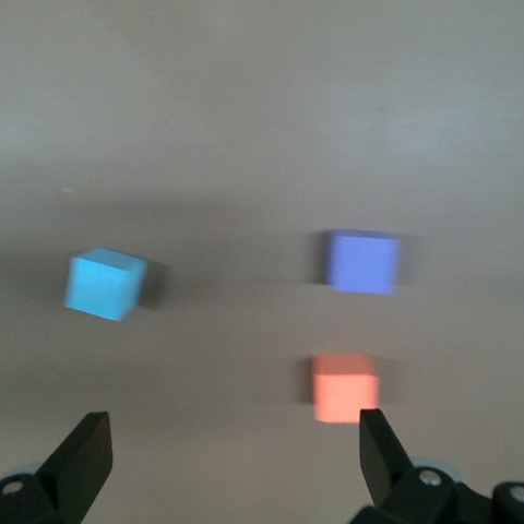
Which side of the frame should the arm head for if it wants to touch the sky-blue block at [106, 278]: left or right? left
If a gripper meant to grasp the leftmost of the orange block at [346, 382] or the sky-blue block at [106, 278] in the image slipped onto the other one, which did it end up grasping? the orange block
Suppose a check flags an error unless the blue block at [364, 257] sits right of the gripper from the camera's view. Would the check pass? yes
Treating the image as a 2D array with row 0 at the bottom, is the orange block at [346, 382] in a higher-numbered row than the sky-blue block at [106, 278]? no
